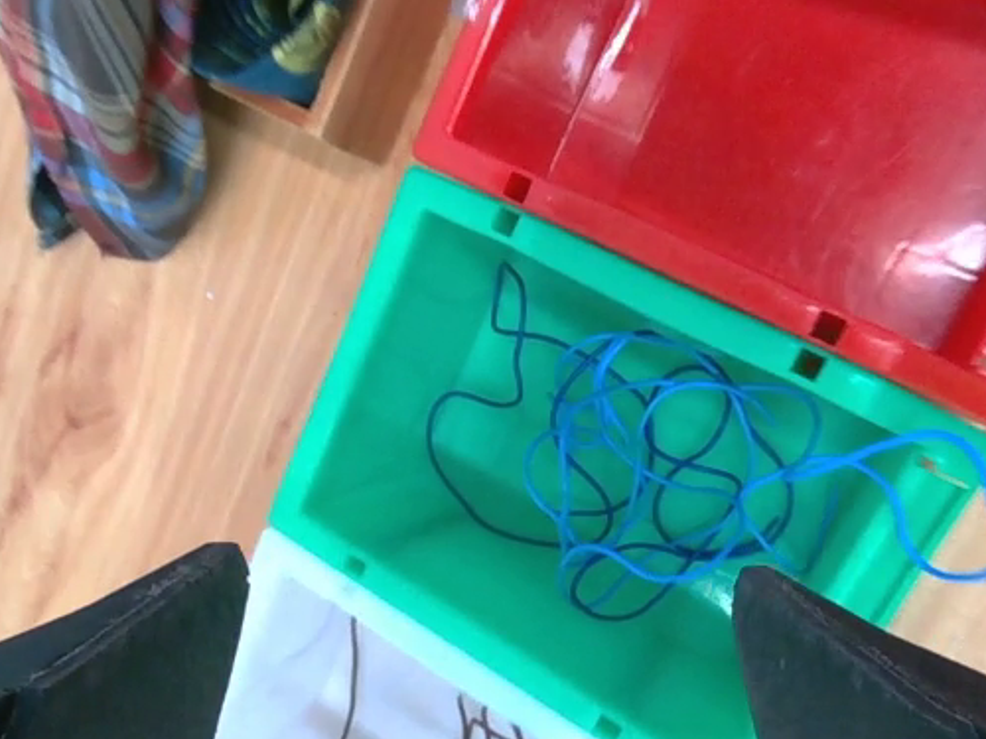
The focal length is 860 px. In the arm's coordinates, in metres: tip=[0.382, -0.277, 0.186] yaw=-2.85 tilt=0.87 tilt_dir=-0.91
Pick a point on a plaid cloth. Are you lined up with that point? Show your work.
Plaid cloth: pixel (89, 38)
Where the gripper would land if lowered straight down: (673, 488)
Gap right in the picture ≈ -0.158 m
Gap up in the picture ≈ 0.136 m
Picture right, in the arm's axes = (cos(yaw), sin(yaw)) = (cos(-2.85), sin(-2.85)) = (-0.958, -0.287)
Picture up, in the arm's axes = (-sin(yaw), cos(yaw)) = (0.287, -0.958)
Move = gap right × picture right + gap up × picture up = -0.158 × (-0.958, -0.287) + 0.136 × (0.287, -0.958) = (0.190, -0.085) m
New position = tip + move = (0.382, -0.277) + (0.190, -0.085) = (0.572, -0.362) m
Length of the move = √(0.190² + (-0.085)²) = 0.208 m
Lined up (within 0.02 m)? 0.208 ≥ 0.02, so no
